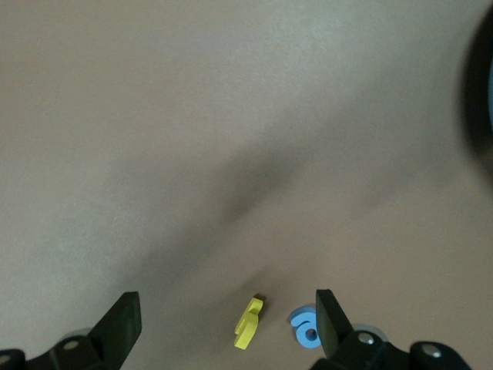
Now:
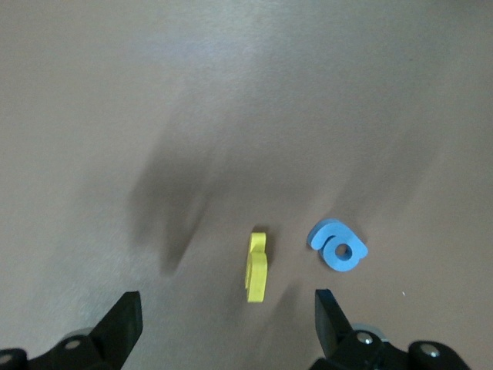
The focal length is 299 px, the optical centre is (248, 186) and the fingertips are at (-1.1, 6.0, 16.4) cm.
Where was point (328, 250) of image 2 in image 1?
[301, 329]
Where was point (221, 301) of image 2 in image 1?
[215, 335]
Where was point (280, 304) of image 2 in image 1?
[257, 358]
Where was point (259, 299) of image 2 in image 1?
[243, 347]
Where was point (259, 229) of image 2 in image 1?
[260, 297]
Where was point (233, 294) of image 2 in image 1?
[224, 333]
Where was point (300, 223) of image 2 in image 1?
[289, 303]
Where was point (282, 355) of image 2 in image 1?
out of view
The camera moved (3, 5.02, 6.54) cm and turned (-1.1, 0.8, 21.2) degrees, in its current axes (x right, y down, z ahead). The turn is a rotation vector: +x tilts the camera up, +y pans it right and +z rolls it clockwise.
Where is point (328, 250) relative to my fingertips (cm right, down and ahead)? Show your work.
Same point in image 1: (301, 329)
Lens distortion: small
With the camera's turn undone = (301, 329) rotated by (1.1, -0.8, -21.2) degrees = (343, 294)
Shift in y = 294 - 250 = 44 px
Pixels from centre = 294 - 186 = 108 px
Depth = (focal length * move down - pixels from centre * move ahead) / shift = (299 * 5.02 - 108 * 6.54) / 44 = (1500.98 - 706.32) / 44 = 794.66 / 44 = 18.1 cm
Right of the camera = (x - centre x) * depth / focal length = (328 - 248) * 18.1 / 299 = 4.8 cm
Down from the camera = (y - centre y) * depth / focal length = (250 - 186) * 18.1 / 299 = 3.9 cm
From the fingertips = (right, down, depth) - fingertips = (4.8, 3.9, 18.1) - (-1.1, 6.0, 16.4) = (5.9, -2.1, 1.7) cm
If I closed now, would that point be between the fingertips? no
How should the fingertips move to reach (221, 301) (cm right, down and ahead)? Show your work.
Same point in image 1: (215, 335)
Lens distortion: small
With the camera's turn undone = (215, 335) rotated by (1.1, -0.8, -21.2) degrees = (266, 331)
Shift in x = 266 - 221 = 45 px
Pixels from centre = 266 - 248 = 18 px
Depth = (focal length * move right - pixels from centre * move ahead) / shift = (299 * 3 - 18 * 6.54) / 45 = (897 - 117.72) / 45 = 779.28 / 45 = 17.3 cm
Right of the camera = (x - centre x) * depth / focal length = (221 - 248) * 17.3 / 299 = -1.6 cm
Down from the camera = (y - centre y) * depth / focal length = (301 - 186) * 17.3 / 299 = 6.7 cm
From the fingertips = (right, down, depth) - fingertips = (-1.6, 6.7, 17.3) - (-1.1, 6.0, 16.4) = (-0.5, 0.7, 0.9) cm
If I closed now, would that point be between the fingertips? maybe
